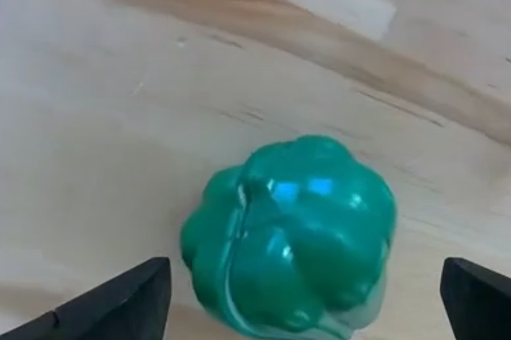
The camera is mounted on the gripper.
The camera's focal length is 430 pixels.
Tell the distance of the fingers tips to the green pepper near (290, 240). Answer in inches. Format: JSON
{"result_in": 1.1}

